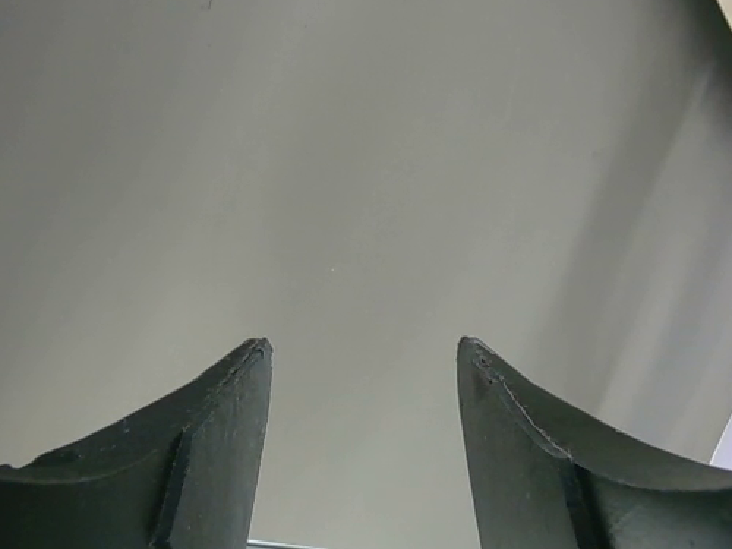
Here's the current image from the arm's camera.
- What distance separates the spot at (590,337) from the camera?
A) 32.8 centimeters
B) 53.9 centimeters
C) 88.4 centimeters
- B
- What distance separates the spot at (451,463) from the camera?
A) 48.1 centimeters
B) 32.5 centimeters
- A
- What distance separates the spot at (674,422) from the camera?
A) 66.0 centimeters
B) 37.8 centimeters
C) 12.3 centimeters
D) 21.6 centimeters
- A
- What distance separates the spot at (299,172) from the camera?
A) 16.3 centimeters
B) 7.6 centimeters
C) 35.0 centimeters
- C
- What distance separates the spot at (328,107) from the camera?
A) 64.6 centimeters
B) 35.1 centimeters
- B
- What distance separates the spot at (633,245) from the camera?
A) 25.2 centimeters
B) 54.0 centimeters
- B
